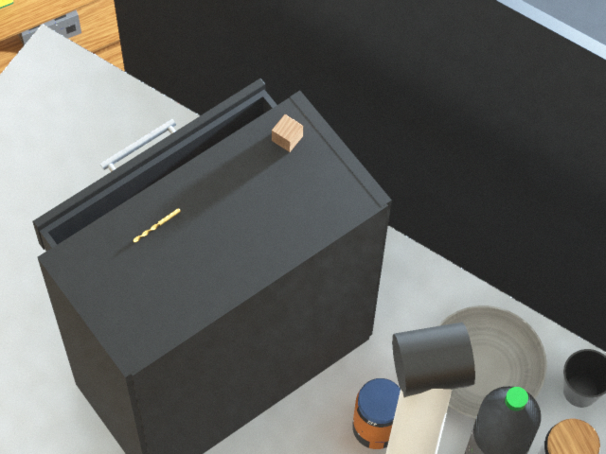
Of the cup seen at (x=584, y=377) and the cube seen at (x=287, y=132), the one in front from the camera's view is the cube.
The camera sees the bottle seen at (x=505, y=423) at a depth of 2.43 metres.
The range from the camera to the jar seen at (x=375, y=412) is 2.57 metres.
